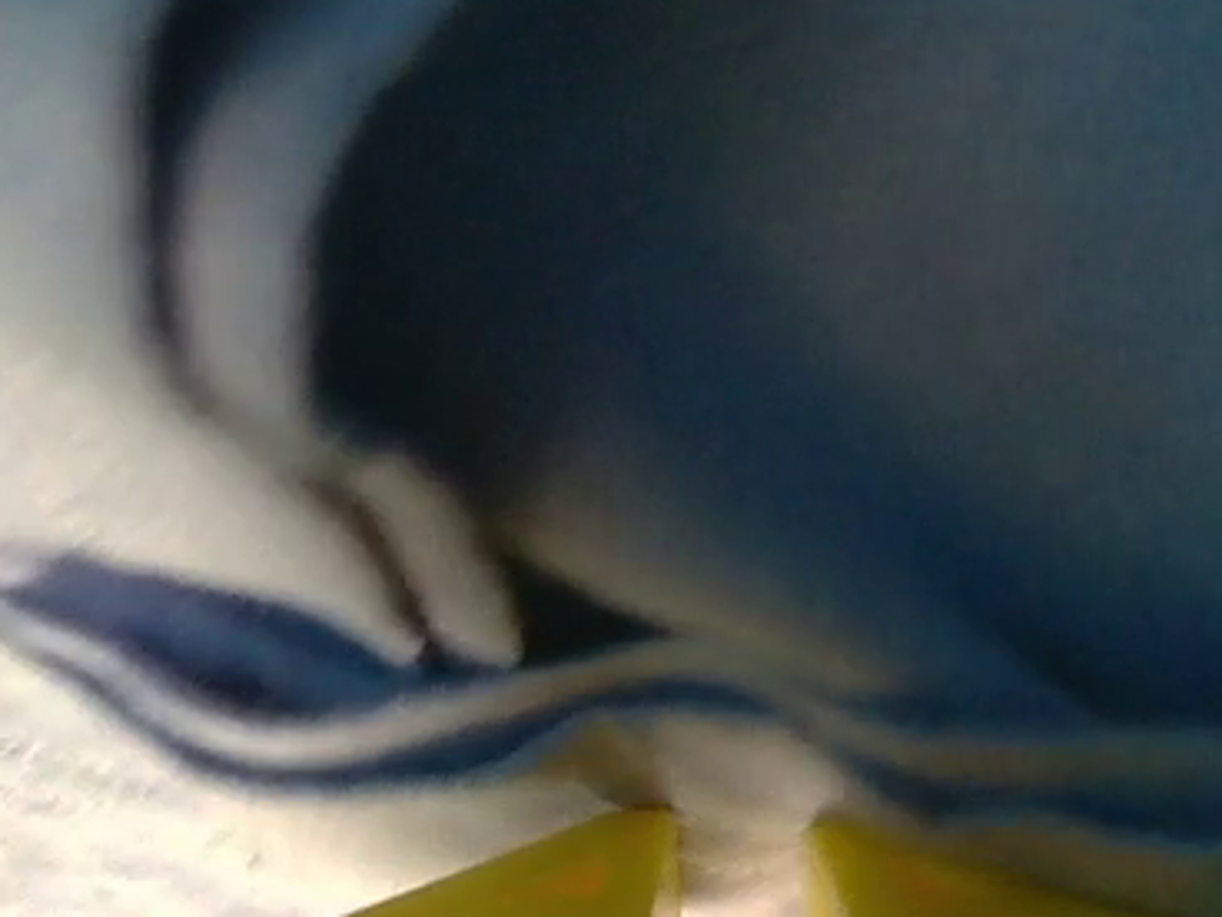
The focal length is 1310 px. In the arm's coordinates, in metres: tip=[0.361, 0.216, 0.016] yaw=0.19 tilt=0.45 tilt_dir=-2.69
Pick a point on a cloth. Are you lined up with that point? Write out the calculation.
Cloth: at (1157, 78)
Where the gripper would land: (748, 871)
Error right in the picture ≈ 0.019 m
Error up in the picture ≈ 0.061 m
Picture right, in the arm's axes = (cos(yaw), sin(yaw)) = (cos(0.19), sin(0.19)) = (0.982, 0.189)
Picture up, in the arm's axes = (-sin(yaw), cos(yaw)) = (-0.189, 0.982)
Move = error right × picture right + error up × picture up = 0.019 × (0.982, 0.189) + 0.061 × (-0.189, 0.982) = (0.007, 0.063) m
Goal = tip + move = (0.361, 0.216) + (0.007, 0.063) = (0.368, 0.279) m
Distance to move = √(0.007² + 0.063²) = 0.063 m
Lined up (within 0.02 m)? 0.063 ≥ 0.02, so no
